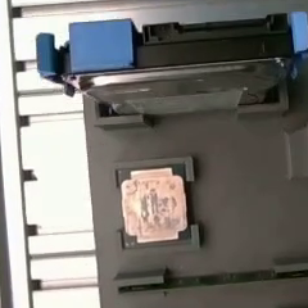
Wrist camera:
Operator: the square processor seen at (x=158, y=203) vs the upright silver hard drive seen at (x=182, y=63), which is further away
Answer in a sentence.
Robot: Out of the square processor seen at (x=158, y=203) and the upright silver hard drive seen at (x=182, y=63), the one further from the camera is the square processor.
Operator: What's the distance from my viewpoint to the point at (x=96, y=275)? Answer in a sentence.
Robot: The distance from the camera to the point at (x=96, y=275) is 0.369 m.
Operator: Q: distance between the upright silver hard drive seen at (x=182, y=63) and the point at (x=126, y=114)? Answer in a sentence.
Robot: The distance separating the upright silver hard drive seen at (x=182, y=63) and the point at (x=126, y=114) is roughly 0.118 m.
